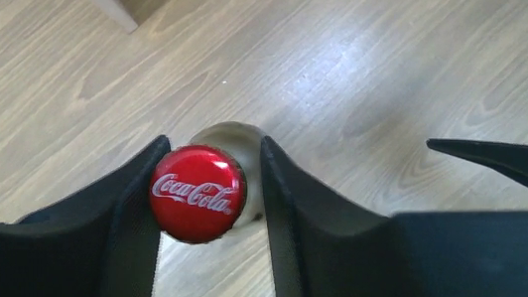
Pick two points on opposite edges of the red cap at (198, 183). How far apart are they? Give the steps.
Physical size ≈ 2.7 cm
Edge pixels: (198, 145), (198, 242)
Size in pixels = 242 − 145 = 97 px
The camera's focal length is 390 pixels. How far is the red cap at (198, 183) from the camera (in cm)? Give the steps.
Distance = focal length × physical size / size in pixels = 390 × 2.7 / 97 = 10.9 cm
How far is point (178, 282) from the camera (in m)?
0.37
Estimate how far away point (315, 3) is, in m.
0.40
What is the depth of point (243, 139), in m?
0.21
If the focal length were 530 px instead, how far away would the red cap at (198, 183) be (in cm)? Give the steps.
Distance = focal length × physical size / size in pixels = 530 × 2.7 / 97 = 14.8 cm
